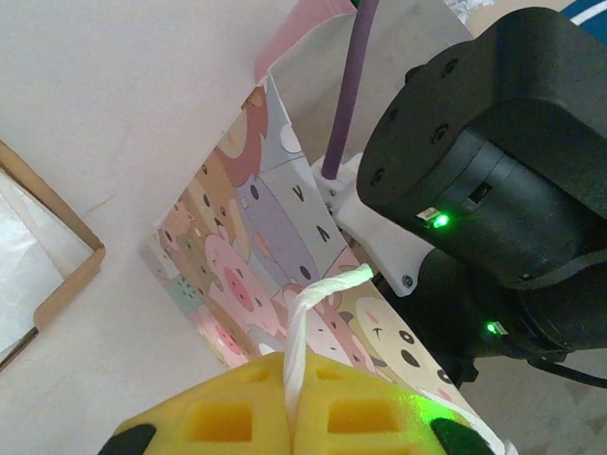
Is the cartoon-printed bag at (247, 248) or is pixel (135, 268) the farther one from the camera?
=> Pixel (135, 268).
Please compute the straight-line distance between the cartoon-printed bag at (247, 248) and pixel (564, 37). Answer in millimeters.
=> Approx. 145 millimeters.
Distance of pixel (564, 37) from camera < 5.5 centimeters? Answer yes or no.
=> No.
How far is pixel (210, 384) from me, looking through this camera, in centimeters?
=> Approx. 7.7 centimeters.
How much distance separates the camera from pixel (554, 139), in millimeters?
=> Approx. 101 millimeters.
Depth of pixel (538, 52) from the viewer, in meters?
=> Approx. 0.102 meters.
